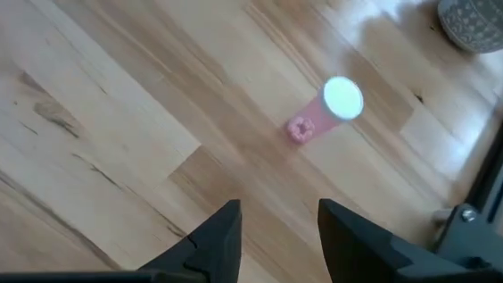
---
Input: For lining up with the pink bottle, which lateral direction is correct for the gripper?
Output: right
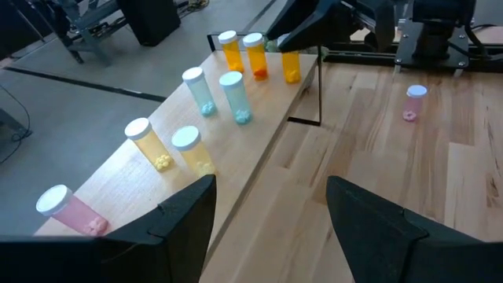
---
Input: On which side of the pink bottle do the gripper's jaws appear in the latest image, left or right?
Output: right
